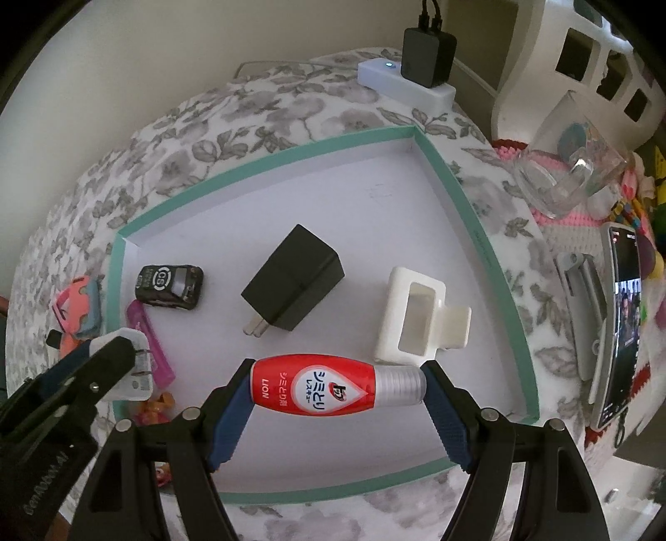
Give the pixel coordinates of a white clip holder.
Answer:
[416,318]

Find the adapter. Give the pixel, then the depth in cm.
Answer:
(142, 385), 10.9 cm

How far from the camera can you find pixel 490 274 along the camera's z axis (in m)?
0.142

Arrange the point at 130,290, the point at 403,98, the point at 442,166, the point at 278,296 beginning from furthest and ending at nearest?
the point at 403,98 → the point at 130,290 → the point at 442,166 → the point at 278,296

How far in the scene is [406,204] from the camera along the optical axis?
7.05 inches

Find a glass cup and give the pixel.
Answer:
(570, 171)

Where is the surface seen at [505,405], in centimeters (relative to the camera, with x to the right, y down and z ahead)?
(11.2, 7.5, 13.2)

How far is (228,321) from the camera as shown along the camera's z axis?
0.547 feet

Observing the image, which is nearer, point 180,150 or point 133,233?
point 133,233

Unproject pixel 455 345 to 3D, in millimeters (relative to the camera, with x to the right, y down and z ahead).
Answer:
(61, 27, 120)

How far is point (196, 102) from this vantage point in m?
0.277

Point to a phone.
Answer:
[622,321]

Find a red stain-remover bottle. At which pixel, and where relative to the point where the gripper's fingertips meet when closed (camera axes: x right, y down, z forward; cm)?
(329,389), offset (-0.4, 0.2, -3.3)

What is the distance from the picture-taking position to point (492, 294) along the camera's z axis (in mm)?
144

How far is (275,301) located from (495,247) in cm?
15.9

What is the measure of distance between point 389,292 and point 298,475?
0.424 ft

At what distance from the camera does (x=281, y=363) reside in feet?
0.336

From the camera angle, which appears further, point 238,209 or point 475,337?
point 238,209

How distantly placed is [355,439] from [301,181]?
7.58 inches

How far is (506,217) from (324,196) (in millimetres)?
151

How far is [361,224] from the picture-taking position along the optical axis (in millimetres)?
177

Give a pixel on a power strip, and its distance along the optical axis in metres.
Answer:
(406, 83), 0.197 metres

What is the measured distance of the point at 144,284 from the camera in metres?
0.153
